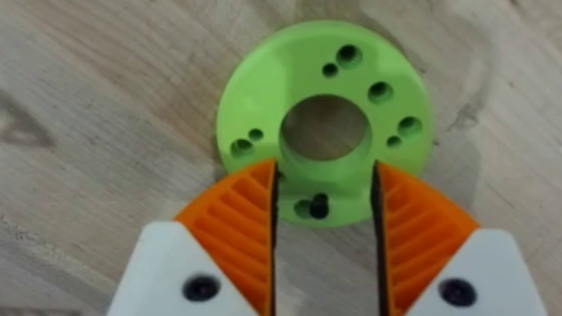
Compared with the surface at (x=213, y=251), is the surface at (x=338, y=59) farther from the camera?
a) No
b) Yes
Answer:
b
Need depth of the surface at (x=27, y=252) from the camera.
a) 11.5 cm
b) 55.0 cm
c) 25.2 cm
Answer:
c
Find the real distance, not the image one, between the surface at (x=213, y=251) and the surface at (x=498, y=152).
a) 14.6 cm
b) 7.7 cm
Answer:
a
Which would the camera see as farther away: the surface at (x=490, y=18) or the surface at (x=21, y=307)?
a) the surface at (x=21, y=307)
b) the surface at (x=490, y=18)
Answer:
a
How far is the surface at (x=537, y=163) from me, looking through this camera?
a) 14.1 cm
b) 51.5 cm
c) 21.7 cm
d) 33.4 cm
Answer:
c
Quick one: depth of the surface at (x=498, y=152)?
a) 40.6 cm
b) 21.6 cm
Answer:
b
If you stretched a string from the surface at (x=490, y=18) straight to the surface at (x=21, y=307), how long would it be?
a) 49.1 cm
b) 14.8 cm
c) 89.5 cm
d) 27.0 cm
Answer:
d
